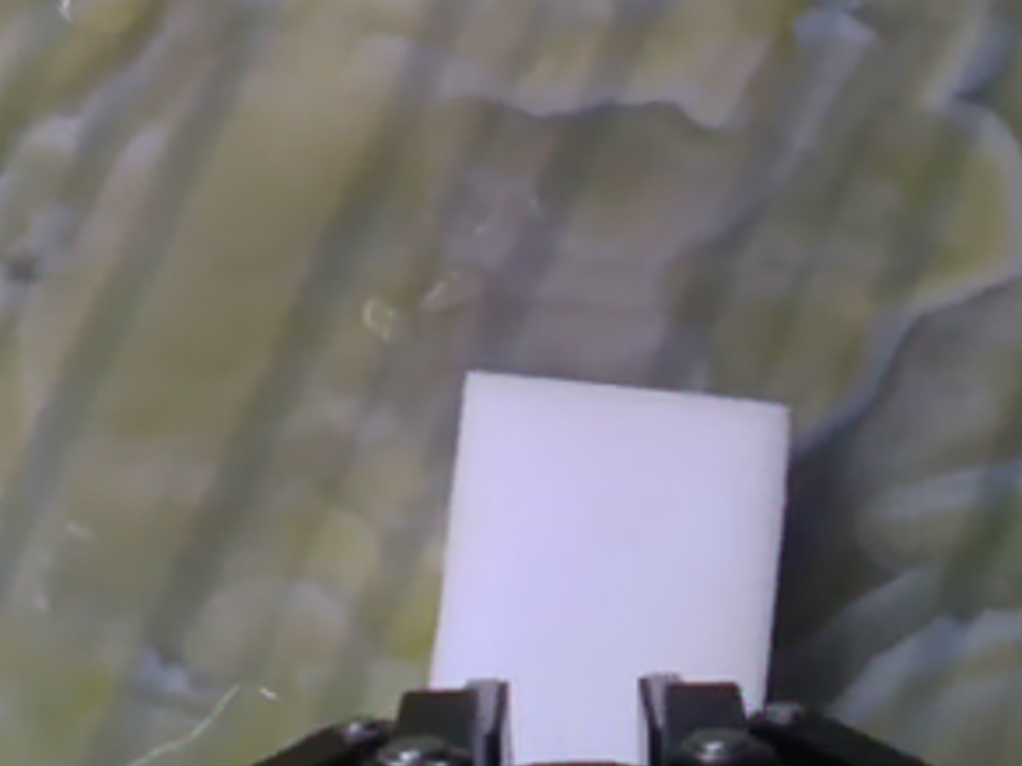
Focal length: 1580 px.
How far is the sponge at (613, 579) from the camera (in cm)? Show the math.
Real size ~ 6.9 cm
Edge pixels: (441, 561), (775, 596)
Size in pixels = sqrt((775 - 441)**2 + (596 - 561)**2) = 336 px
Distance = focal length * real size / size in pixels = 1580 * 6.9 / 336 = 32.4 cm
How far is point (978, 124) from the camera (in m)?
0.37
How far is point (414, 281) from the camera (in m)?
0.36
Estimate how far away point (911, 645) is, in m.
0.36
